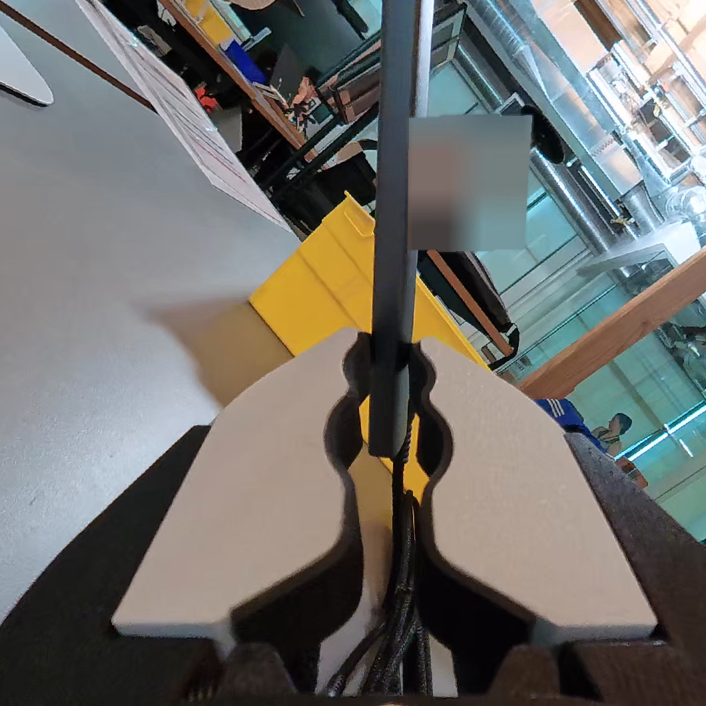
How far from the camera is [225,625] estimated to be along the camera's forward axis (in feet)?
0.210

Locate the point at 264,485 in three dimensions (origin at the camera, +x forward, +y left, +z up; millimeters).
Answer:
(83, 13, -21)

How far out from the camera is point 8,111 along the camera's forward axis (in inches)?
11.22

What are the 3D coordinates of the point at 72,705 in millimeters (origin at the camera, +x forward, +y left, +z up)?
(58, 29, -37)

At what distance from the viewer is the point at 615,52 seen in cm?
407.0

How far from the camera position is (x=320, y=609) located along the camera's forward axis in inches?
2.76

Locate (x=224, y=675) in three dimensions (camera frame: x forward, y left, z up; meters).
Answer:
(0.059, 0.014, -0.035)

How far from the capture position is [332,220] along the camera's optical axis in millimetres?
365

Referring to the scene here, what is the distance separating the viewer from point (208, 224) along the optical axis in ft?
1.452

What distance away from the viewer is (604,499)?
0.076m

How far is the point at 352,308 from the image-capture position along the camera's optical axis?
1.228ft

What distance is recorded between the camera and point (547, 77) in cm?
493.8
